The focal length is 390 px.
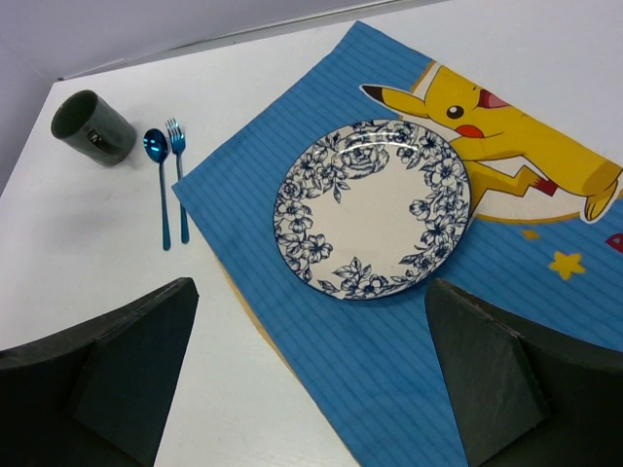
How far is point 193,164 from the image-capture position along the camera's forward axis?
564 mm

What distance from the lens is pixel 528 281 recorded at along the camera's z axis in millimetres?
346

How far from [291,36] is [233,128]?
0.179 m

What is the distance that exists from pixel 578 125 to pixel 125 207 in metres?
0.591

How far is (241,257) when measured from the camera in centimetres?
46.3

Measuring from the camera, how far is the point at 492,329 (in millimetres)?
92

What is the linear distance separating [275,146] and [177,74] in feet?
0.940

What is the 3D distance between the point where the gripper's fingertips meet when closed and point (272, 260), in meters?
0.302

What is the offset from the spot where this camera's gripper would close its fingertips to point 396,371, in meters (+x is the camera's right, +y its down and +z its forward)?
(0.082, 0.108, 0.204)

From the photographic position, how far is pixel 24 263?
616 millimetres

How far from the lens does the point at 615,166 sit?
357 millimetres

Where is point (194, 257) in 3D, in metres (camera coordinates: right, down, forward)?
(-0.147, 0.033, 0.496)

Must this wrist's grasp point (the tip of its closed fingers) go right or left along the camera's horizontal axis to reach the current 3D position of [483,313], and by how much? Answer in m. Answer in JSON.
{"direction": "right", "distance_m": 0.046}

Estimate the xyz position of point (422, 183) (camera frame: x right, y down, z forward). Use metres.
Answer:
(0.124, -0.053, 0.414)

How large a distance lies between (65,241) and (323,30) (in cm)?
51.8

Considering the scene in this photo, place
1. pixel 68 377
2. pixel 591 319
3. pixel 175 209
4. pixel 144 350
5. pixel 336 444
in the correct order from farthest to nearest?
pixel 175 209 > pixel 336 444 > pixel 591 319 > pixel 144 350 > pixel 68 377

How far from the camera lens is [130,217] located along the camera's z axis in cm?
56.8

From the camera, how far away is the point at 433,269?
359 millimetres

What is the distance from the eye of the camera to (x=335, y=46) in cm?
54.7

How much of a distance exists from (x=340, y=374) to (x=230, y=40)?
582 mm

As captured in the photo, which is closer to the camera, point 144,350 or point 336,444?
point 144,350

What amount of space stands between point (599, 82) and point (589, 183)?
122 millimetres

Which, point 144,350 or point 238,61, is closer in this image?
point 144,350

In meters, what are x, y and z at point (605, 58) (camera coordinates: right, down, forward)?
(0.317, -0.185, 0.404)

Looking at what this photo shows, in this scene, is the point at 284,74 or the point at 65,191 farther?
the point at 65,191

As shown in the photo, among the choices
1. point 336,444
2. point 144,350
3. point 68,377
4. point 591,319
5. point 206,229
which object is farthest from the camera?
point 206,229

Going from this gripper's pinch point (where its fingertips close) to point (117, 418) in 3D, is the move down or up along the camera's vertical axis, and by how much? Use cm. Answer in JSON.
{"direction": "down", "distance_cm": 2.4}
